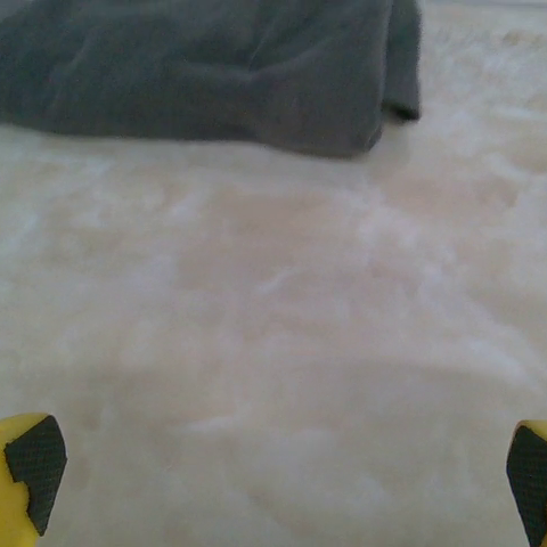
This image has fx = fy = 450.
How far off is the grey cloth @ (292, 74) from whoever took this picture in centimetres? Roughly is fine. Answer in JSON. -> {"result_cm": 21}
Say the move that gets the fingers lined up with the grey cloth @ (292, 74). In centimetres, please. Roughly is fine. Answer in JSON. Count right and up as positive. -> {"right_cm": 0, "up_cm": 7}
